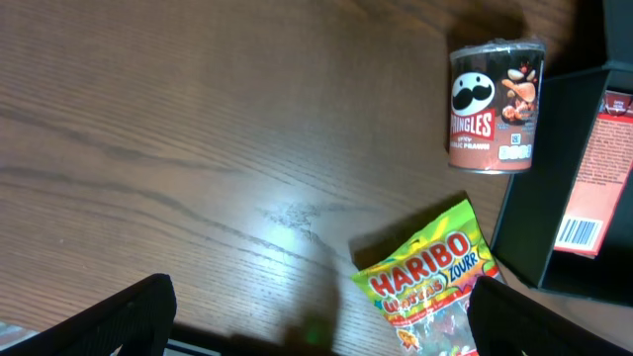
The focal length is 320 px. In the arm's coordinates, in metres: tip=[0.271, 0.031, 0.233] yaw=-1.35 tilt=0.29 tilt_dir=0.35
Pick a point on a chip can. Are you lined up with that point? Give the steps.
Chip can: at (497, 68)
Where the gripper would land: (326, 172)
Gap right in the image ≈ 0.132 m
Gap up in the image ≈ 0.093 m
Image right, in the arm's axes = (cos(yaw), sin(yaw)) = (cos(-1.35), sin(-1.35)) = (0.219, -0.976)
Image up, in the arm's axes = (-sin(yaw), cos(yaw)) = (0.976, 0.219)
Move = gap right × image right + gap up × image up = 0.132 × (0.219, -0.976) + 0.093 × (0.976, 0.219) = (0.120, -0.108) m
Goal = tip + move = (0.271, 0.031) + (0.120, -0.108) = (0.391, -0.077) m
Distance to move = √(0.120² + (-0.108)²) = 0.161 m
Lined up (within 0.02 m)? 0.161 ≥ 0.02, so no
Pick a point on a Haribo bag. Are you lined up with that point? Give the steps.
Haribo bag: at (416, 286)
Where the gripper would land: (326, 172)
Gap right in the image ≈ 0.095 m
Gap up in the image ≈ -0.111 m
Image right, in the arm's axes = (cos(yaw), sin(yaw)) = (cos(-1.35), sin(-1.35)) = (0.219, -0.976)
Image up, in the arm's axes = (-sin(yaw), cos(yaw)) = (0.976, 0.219)
Move = gap right × image right + gap up × image up = 0.095 × (0.219, -0.976) + (-0.111) × (0.976, 0.219) = (-0.088, -0.117) m
Goal = tip + move = (0.271, 0.031) + (-0.088, -0.117) = (0.183, -0.086) m
Distance to move = √((-0.088)² + (-0.117)²) = 0.146 m
Lined up (within 0.02 m)? 0.146 ≥ 0.02, so no
